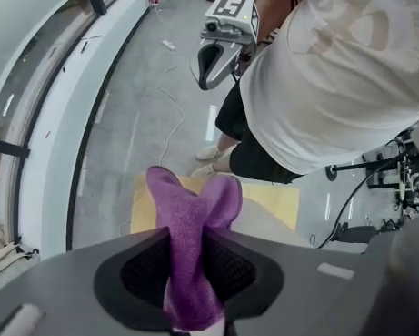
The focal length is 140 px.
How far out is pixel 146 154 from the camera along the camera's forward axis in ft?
3.499

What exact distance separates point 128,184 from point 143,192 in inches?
31.01

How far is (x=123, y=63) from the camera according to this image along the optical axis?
1066 mm

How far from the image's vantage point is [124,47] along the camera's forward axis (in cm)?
103.8

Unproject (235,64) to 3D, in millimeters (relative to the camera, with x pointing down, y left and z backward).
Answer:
(-188, -55, -216)

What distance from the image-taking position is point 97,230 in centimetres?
89.3

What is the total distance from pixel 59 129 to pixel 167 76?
110.1cm

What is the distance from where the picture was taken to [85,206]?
2.885ft

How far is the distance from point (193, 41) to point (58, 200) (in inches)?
86.18

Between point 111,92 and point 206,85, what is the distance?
1383 mm

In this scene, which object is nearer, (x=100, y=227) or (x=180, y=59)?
(x=100, y=227)

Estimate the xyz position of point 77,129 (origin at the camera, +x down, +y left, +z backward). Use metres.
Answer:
(-0.307, 1.038, -0.759)

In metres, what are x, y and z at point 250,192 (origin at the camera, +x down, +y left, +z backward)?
(0.083, -0.138, -0.463)

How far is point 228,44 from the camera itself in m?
0.198

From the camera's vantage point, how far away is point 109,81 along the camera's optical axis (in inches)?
39.91

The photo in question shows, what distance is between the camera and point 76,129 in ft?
2.451

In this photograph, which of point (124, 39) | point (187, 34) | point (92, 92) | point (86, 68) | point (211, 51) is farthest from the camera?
point (187, 34)

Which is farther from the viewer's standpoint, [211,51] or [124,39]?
[124,39]

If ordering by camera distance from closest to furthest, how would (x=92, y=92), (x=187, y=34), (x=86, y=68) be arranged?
1. (x=86, y=68)
2. (x=92, y=92)
3. (x=187, y=34)

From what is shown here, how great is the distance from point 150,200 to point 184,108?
3.408 ft

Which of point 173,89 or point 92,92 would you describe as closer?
point 92,92

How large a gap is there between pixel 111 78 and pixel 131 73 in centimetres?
21.3

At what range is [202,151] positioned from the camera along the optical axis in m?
1.105
